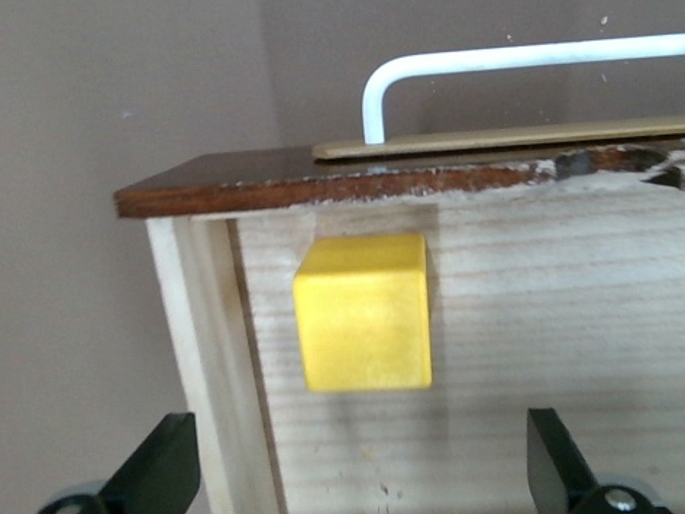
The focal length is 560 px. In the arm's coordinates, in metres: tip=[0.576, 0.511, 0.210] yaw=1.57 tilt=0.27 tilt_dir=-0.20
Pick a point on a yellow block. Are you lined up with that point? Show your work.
Yellow block: pixel (359, 285)
Spot straight below the gripper: (374, 343)
Offset right in the picture ≈ -0.005 m
Offset up in the picture ≈ 0.022 m
Picture right, in the arm's axes = (cos(yaw), sin(yaw)) = (cos(1.57), sin(1.57)) = (0.001, 1.000)
Picture up, in the arm's axes = (-sin(yaw), cos(yaw)) = (-1.000, 0.001)
Move = offset right · picture right + offset up · picture up = -0.005 · (0.001, 1.000) + 0.022 · (-1.000, 0.001) = (-0.022, -0.005) m
Goal = tip + move = (0.576, 0.511) + (-0.022, -0.005) = (0.554, 0.506) m
Length of the move = √((-0.022)² + (-0.005)²) = 0.023 m
Lined up (within 0.02 m)? 0.023 ≥ 0.02, so no
